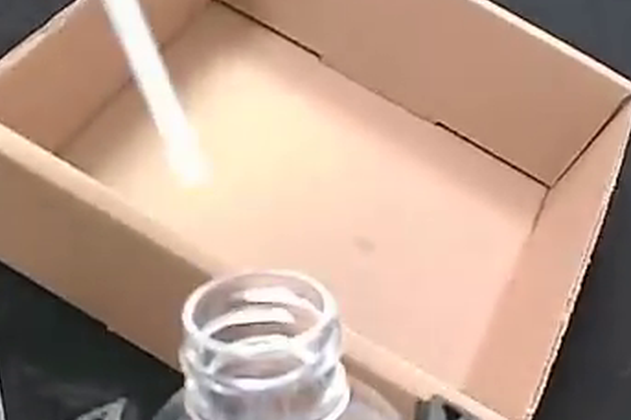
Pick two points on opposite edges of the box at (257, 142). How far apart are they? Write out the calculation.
True size ~ 16.1 cm
Edge pixels: (44, 26), (569, 313)
Apparent size = sqrt((569 - 44)**2 + (313 - 26)**2) = 598 px
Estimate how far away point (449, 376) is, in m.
0.261
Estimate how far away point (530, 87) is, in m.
0.292
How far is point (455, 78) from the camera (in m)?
0.302
